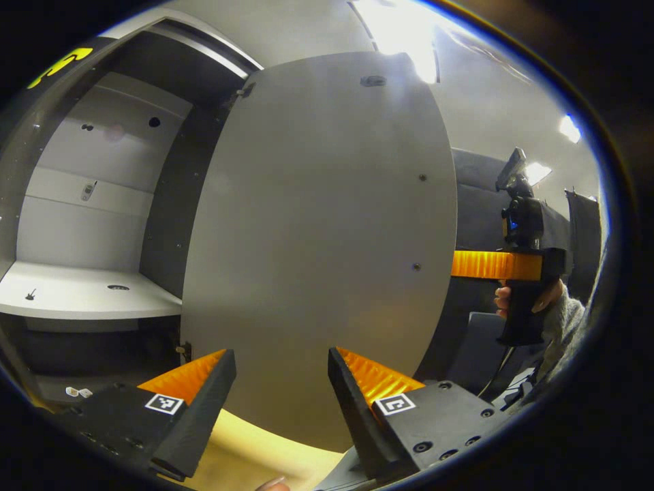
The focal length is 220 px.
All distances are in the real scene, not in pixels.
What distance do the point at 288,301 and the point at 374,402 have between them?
18.3 centimetres

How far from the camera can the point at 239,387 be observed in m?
0.25

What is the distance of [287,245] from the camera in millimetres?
259

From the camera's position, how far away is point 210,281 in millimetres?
296

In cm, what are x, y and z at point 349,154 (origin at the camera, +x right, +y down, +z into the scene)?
(3.2, -12.5, 24.6)

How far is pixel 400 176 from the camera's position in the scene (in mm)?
221

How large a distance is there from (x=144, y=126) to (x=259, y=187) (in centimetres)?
48.8

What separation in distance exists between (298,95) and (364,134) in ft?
0.55

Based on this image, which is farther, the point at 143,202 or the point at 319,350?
the point at 143,202

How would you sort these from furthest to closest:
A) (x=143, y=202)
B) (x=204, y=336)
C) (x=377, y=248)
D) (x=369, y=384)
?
1. (x=143, y=202)
2. (x=204, y=336)
3. (x=377, y=248)
4. (x=369, y=384)

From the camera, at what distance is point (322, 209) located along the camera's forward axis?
25.0cm

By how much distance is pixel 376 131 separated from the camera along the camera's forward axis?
9.32 inches

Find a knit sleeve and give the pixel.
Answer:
[563,327]

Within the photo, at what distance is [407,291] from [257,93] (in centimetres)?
47.5

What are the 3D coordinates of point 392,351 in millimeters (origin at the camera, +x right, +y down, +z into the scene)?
(74, 123, 198)

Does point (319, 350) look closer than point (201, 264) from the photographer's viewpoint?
Yes

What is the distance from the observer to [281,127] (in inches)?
11.43

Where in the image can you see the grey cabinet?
[73, 226]

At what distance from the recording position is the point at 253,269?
27.2 cm
